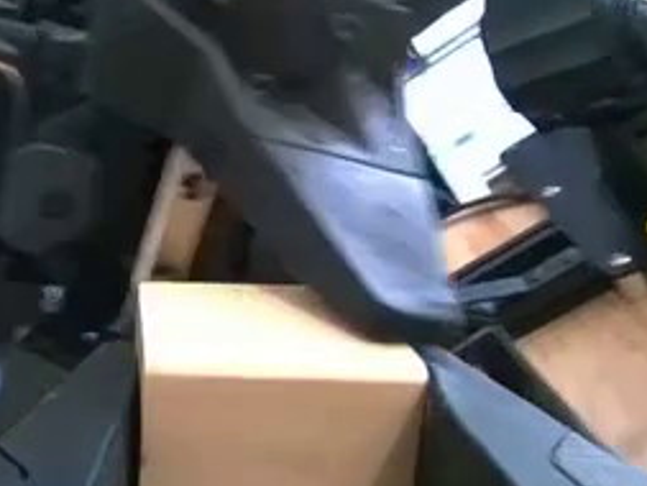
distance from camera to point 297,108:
13.3 centimetres.
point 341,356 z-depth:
9.3 centimetres.
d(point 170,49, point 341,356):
6.6 centimetres.
